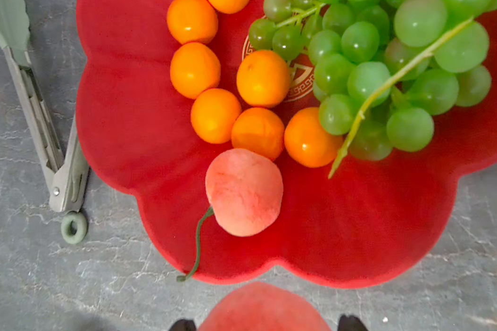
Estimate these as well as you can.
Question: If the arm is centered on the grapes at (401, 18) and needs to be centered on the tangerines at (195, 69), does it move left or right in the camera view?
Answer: Left.

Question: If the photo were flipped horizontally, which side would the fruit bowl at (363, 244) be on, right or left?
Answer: Left.

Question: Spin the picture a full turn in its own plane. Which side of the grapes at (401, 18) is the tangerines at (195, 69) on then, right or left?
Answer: Left.

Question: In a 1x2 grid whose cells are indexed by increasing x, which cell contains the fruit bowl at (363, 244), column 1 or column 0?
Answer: Column 1.

